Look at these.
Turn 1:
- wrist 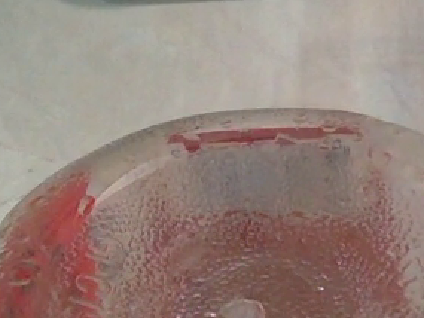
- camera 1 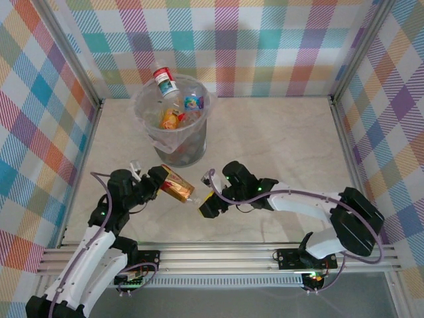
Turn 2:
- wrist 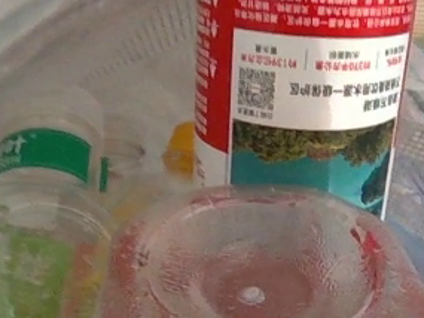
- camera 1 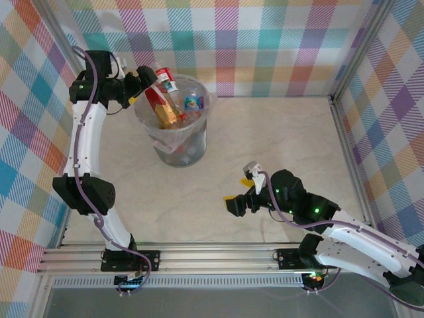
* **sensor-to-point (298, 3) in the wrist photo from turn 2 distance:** 13.8 cm
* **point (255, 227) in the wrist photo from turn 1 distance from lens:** 8.0 cm
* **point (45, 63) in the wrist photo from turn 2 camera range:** 16.1 cm
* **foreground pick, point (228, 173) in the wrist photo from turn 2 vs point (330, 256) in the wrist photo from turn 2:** point (330, 256) in the wrist photo from turn 2
